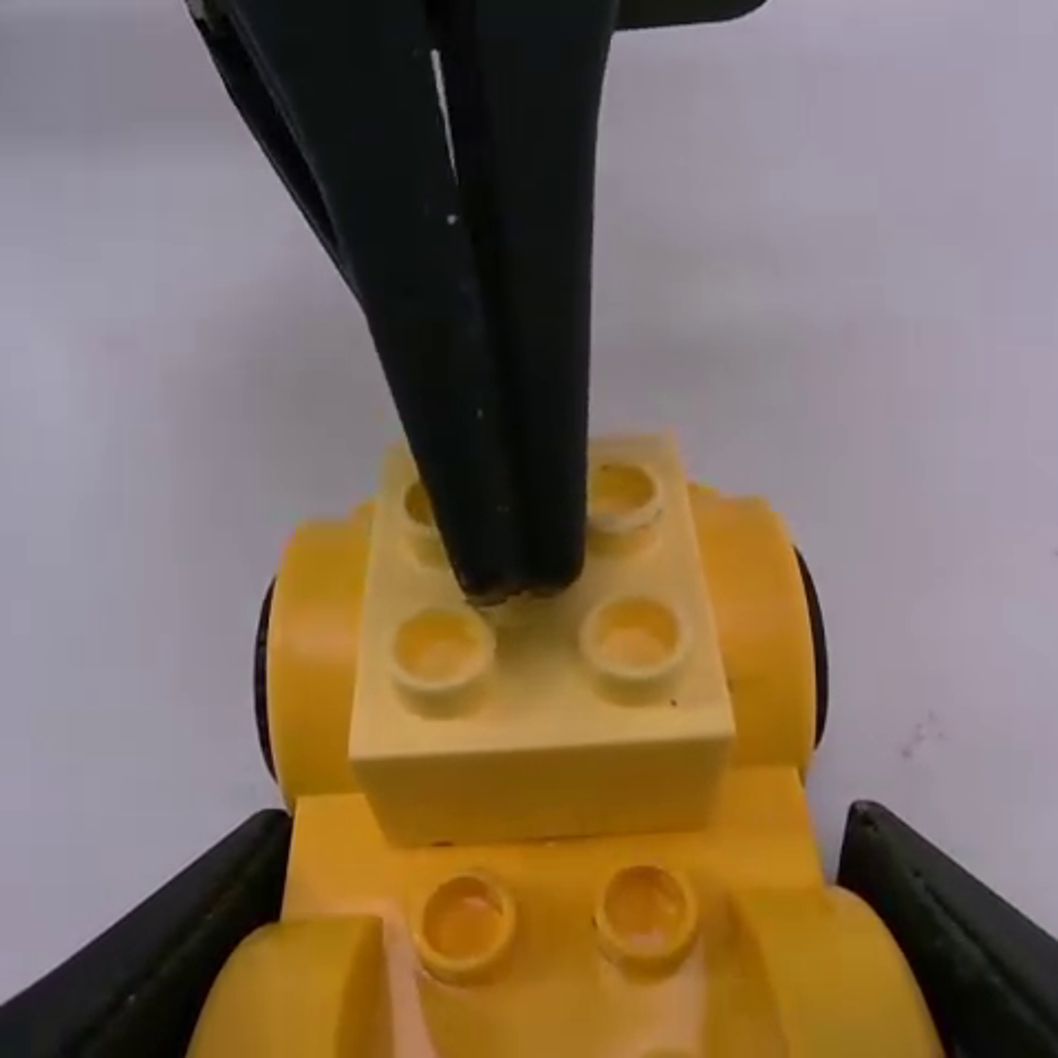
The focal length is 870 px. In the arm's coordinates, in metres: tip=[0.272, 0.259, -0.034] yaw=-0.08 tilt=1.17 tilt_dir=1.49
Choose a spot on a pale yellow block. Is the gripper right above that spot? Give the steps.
Pale yellow block: pixel (543, 781)
Going straight down, the gripper lands at: (568, 856)
Gap right in the picture ≈ -0.002 m
Gap up in the picture ≈ -0.001 m
Picture right, in the arm's axes = (cos(yaw), sin(yaw)) = (cos(-0.08), sin(-0.08)) = (0.997, -0.080)
Picture up, in the arm's axes = (-sin(yaw), cos(yaw)) = (0.080, 0.997)
Move = gap right × picture right + gap up × picture up = -0.002 × (0.997, -0.080) + (-0.001) × (0.080, 0.997) = (-0.002, -0.001) m
Goal = tip + move = (0.272, 0.259) + (-0.002, -0.001) = (0.270, 0.258) m
Distance to move = √((-0.002)² + (-0.001)²) = 0.002 m
Lined up (within 0.02 m)? 0.002 < 0.02, so yes
